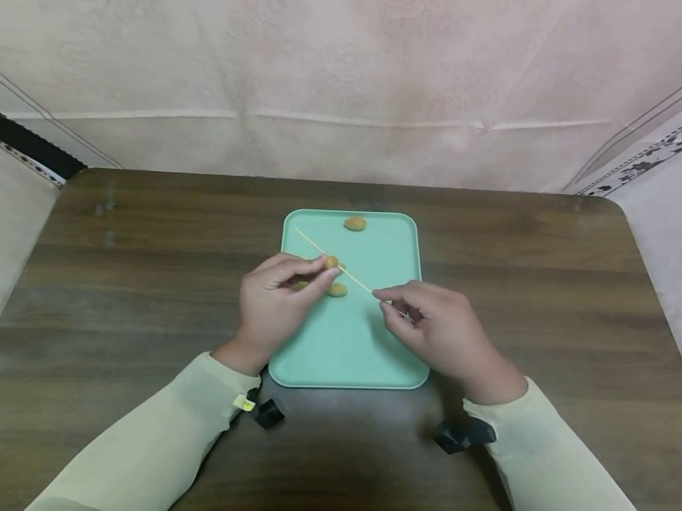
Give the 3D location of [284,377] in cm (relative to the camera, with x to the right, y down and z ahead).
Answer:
(-7.6, 18.1, 45.3)

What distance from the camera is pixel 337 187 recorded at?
24.62 inches

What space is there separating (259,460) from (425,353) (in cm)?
25.6

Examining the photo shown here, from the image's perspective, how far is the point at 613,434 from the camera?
17.81 inches

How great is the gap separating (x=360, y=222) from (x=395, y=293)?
8.12 inches

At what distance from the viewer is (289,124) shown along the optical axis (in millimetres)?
480

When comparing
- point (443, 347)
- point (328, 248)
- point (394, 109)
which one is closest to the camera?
point (443, 347)

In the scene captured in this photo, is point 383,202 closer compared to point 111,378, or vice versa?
point 111,378

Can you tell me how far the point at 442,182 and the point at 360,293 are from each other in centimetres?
28.1

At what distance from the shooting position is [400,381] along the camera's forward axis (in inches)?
18.09

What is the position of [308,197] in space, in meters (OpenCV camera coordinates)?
(-0.059, -0.117, 0.608)

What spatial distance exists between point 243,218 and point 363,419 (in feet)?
1.285

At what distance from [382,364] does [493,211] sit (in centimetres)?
36.8

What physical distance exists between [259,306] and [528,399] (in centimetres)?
30.3

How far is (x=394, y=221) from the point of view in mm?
571

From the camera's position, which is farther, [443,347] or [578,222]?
[578,222]

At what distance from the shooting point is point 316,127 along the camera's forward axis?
48.1cm

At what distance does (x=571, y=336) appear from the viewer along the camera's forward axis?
50.4 centimetres

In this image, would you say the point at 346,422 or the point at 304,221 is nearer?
the point at 346,422

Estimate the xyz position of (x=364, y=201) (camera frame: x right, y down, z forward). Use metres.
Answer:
(0.041, -0.107, 0.606)

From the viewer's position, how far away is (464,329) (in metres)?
0.344

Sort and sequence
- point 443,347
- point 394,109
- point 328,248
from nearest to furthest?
1. point 443,347
2. point 394,109
3. point 328,248

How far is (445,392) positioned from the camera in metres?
0.456
